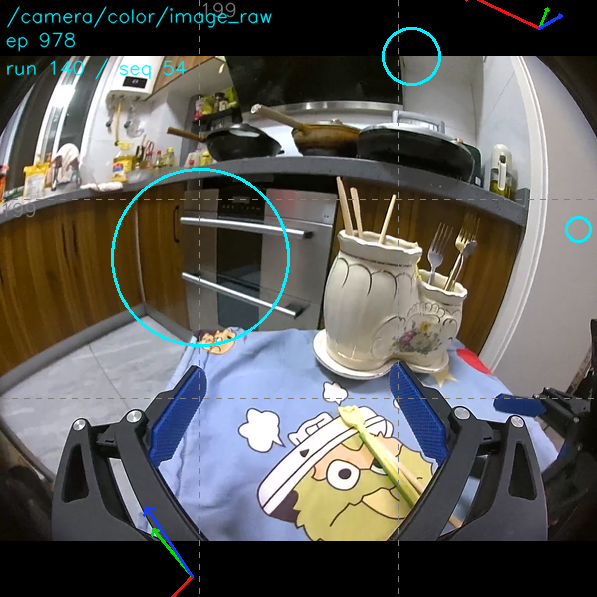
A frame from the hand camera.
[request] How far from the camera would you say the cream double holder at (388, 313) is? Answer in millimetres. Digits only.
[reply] 193
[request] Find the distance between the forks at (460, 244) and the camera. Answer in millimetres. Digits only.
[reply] 244
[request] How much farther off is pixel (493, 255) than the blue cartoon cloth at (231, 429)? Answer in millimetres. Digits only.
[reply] 189
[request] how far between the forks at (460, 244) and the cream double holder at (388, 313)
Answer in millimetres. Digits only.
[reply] 169
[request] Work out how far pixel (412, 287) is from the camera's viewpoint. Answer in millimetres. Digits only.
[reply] 195
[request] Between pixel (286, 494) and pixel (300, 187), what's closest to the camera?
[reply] pixel (286, 494)
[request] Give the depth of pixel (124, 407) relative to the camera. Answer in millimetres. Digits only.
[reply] 606
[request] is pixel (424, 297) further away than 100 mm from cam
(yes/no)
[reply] Yes
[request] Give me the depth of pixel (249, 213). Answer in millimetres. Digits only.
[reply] 608
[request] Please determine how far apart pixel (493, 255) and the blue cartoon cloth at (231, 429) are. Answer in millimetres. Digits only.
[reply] 550
